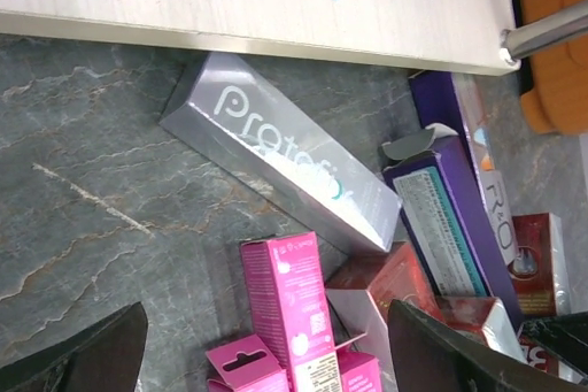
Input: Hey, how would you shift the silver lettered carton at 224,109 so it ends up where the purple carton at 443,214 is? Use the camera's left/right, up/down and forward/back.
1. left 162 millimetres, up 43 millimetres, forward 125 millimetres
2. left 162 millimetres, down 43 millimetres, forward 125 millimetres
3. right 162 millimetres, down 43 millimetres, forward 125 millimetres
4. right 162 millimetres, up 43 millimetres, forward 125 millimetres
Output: 3
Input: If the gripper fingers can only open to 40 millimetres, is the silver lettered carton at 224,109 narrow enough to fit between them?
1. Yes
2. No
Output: 2
